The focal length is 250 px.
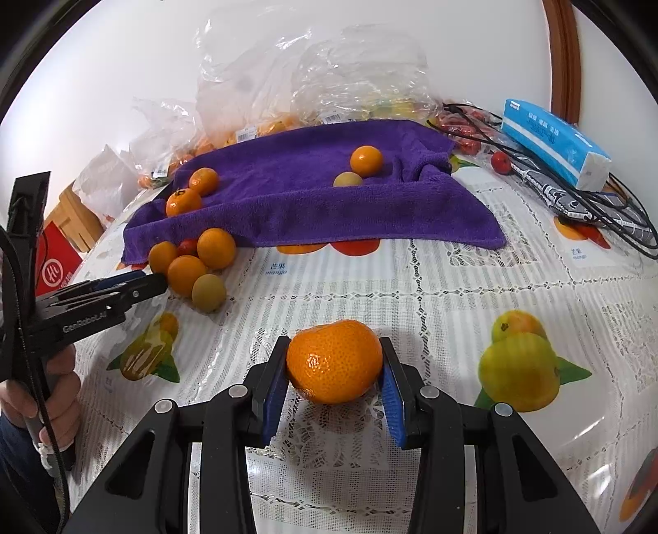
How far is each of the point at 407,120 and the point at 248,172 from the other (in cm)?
22.4

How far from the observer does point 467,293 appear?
0.140 m

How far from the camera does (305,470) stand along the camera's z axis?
0.289 ft

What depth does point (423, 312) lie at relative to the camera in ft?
0.453

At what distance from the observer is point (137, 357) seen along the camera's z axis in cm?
14.1

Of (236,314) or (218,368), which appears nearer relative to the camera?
(218,368)

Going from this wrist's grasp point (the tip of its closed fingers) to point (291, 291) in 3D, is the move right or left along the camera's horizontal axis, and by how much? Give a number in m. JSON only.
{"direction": "left", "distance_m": 0.029}

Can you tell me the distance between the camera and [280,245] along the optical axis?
0.647ft

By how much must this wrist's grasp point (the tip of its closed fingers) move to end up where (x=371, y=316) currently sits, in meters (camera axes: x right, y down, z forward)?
(0.020, -0.016, 0.014)

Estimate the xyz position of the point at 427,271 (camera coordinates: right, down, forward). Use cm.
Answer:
(6.1, -0.5, 15.7)

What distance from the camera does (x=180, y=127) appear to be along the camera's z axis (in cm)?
30.1

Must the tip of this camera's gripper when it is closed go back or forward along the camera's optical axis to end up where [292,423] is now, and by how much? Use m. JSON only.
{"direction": "back", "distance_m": 0.025}

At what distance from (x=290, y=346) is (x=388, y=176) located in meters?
0.194

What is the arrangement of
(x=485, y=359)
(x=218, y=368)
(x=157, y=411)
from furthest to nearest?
(x=218, y=368), (x=485, y=359), (x=157, y=411)

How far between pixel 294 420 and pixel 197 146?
51.4 centimetres

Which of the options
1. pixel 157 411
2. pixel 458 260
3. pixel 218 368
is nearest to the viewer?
pixel 157 411

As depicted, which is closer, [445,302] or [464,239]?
[445,302]

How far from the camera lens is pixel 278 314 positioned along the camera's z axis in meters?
0.154

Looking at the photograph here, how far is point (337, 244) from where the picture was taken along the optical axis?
0.617 feet

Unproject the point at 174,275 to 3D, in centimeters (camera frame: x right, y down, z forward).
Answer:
(-11.9, -0.3, 16.3)

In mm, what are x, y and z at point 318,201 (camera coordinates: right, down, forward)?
(-11, -55, 173)

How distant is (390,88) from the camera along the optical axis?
0.258m

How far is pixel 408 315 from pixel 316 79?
1.128ft

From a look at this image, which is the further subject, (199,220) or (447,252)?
(199,220)

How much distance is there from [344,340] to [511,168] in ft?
0.953

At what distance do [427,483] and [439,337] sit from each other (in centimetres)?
9.4

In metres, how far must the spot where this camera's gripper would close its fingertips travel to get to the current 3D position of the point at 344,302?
0.033
